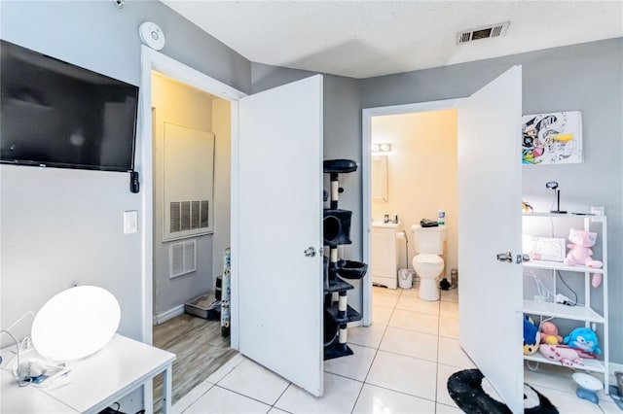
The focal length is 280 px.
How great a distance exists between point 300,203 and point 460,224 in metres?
1.44

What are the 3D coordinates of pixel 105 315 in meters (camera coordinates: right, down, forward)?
(-0.84, 0.44, 1.16)

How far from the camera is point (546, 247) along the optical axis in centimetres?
208

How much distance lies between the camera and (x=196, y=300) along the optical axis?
10.3ft

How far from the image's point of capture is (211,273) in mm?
3488

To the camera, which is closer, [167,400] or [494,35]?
[167,400]

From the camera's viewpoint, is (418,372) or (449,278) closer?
(418,372)

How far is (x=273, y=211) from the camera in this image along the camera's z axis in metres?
2.05

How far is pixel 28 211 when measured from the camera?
1150mm

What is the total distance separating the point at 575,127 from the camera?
6.84 ft

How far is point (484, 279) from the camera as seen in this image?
2021 millimetres

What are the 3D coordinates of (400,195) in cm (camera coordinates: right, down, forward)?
(131, -16, 418)

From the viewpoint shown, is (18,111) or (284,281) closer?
(18,111)

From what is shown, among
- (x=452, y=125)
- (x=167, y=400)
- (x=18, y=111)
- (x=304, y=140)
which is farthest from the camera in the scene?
(x=452, y=125)

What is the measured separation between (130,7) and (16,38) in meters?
0.59

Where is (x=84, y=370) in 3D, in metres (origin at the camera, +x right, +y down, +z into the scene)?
(-0.84, 0.61, 1.05)

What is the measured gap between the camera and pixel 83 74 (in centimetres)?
122

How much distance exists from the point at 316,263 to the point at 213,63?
5.29 ft

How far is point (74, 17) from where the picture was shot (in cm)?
127

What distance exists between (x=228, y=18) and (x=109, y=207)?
1.37m

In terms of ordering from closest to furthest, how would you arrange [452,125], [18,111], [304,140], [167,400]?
[18,111]
[167,400]
[304,140]
[452,125]

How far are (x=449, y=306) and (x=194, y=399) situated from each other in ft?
9.02

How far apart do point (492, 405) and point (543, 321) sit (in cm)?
88
